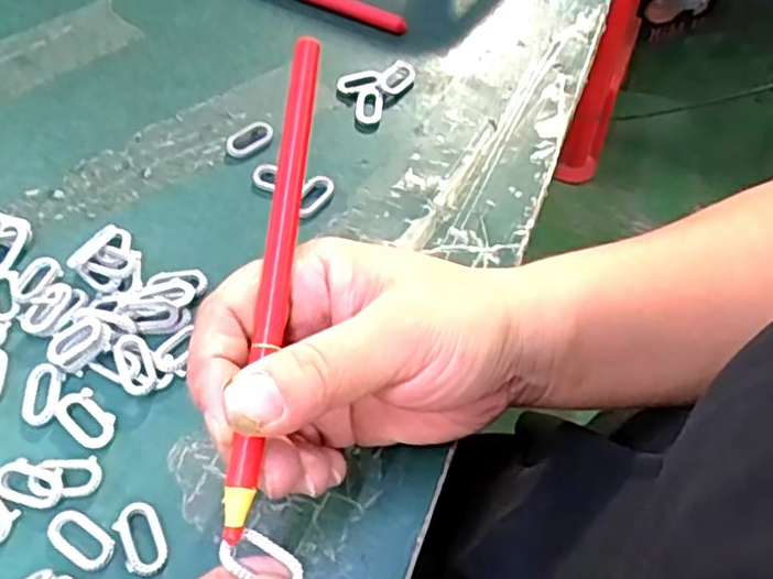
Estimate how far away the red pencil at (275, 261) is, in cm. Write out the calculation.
Opposite edges: (313, 38), (233, 545)
Physical size parallel to the image plane ≈ 15.8 cm
Apparent size = √((313 - 233)² + (545 - 38)²) = 513 px
Focal length ≈ 700 px
Depth = focal length × physical size / apparent size = 700 × 15.8 / 513 = 21.6 cm
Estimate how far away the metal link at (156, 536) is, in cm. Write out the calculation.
Opposite edges: (129, 504), (154, 574)
Physical size parallel to the image plane ≈ 2.5 cm
Apparent size = √((154 - 129)² + (574 - 504)²) = 74 px
Depth = focal length × physical size / apparent size = 700 × 2.5 / 74 = 23.6 cm
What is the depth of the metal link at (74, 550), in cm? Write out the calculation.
Opposite edges: (53, 518), (107, 563)
Physical size parallel to the image plane ≈ 2.4 cm
Apparent size = √((107 - 53)² + (563 - 518)²) = 70 px
Depth = focal length × physical size / apparent size = 700 × 2.4 / 70 = 24.0 cm
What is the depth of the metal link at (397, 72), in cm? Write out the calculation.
Opposite edges: (381, 91), (412, 65)
Physical size parallel to the image plane ≈ 2.1 cm
Apparent size = √((412 - 381)² + (91 - 65)²) = 40 px
Depth = focal length × physical size / apparent size = 700 × 2.1 / 40 = 36.8 cm
